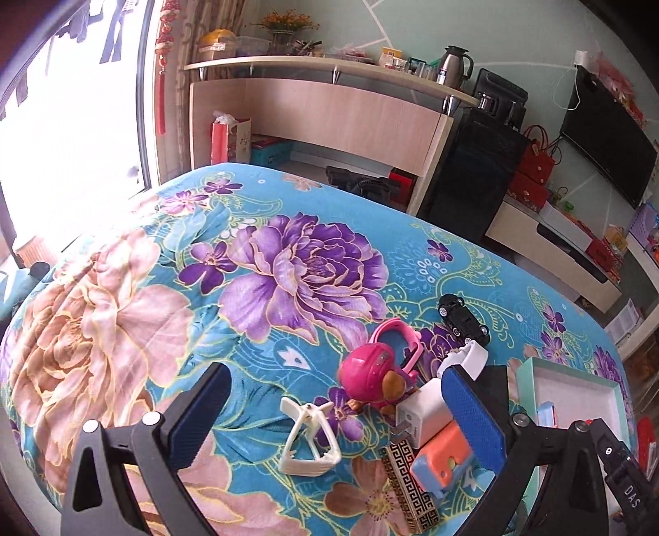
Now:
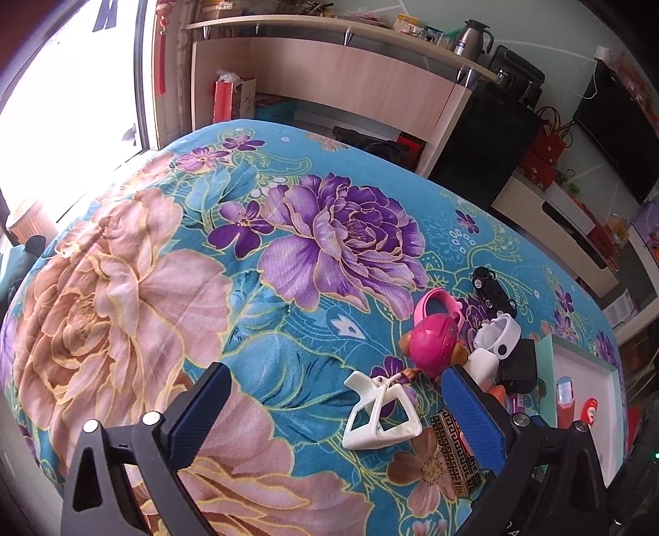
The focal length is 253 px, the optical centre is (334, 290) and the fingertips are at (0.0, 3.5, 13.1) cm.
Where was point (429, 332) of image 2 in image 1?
[359, 361]
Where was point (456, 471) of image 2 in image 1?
[406, 506]
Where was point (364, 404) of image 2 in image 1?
[297, 431]
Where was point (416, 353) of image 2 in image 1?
[348, 383]
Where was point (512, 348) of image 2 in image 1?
[476, 376]
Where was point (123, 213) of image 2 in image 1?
[111, 250]
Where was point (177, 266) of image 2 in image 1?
[150, 298]
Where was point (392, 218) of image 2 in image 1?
[355, 252]
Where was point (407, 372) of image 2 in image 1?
[351, 403]
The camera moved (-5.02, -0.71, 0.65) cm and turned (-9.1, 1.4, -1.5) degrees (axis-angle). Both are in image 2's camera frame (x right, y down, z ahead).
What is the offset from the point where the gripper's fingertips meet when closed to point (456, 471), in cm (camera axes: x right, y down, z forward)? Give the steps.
Match in image 1: (406, 506)
Lens distortion: too large to triangulate
Estimated depth ≈ 14.1 cm
Right of the camera ≈ 9.3 cm
Down from the camera ≈ 13.8 cm
Offset = (right, down, depth) - fingertips = (9.3, 13.8, 14.1) - (0.0, 3.5, 13.1) = (9.3, 10.3, 1.0) cm
Between the fingers? no
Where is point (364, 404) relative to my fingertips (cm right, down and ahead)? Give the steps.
Match in image 1: (297, 431)
Lens distortion: too large to triangulate
Estimated depth ≈ 15.1 cm
Right of the camera ≈ 1.9 cm
Down from the camera ≈ 7.3 cm
Offset = (right, down, depth) - fingertips = (1.9, 7.3, 15.1) - (0.0, 3.5, 13.1) = (1.9, 3.8, 2.0) cm
Between the fingers? no
